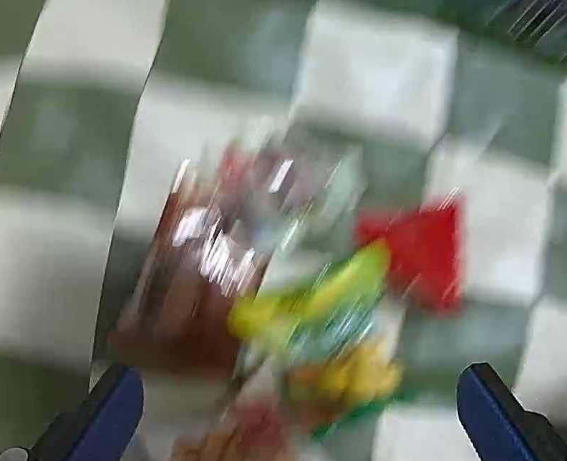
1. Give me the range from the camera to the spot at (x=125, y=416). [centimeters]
about 9.5cm
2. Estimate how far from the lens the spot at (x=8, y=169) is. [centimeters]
about 21.0cm
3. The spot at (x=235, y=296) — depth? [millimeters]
about 213mm
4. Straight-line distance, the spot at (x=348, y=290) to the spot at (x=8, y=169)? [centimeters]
about 19.6cm
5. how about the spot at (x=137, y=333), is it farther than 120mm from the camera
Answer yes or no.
yes
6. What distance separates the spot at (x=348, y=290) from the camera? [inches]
about 8.3in
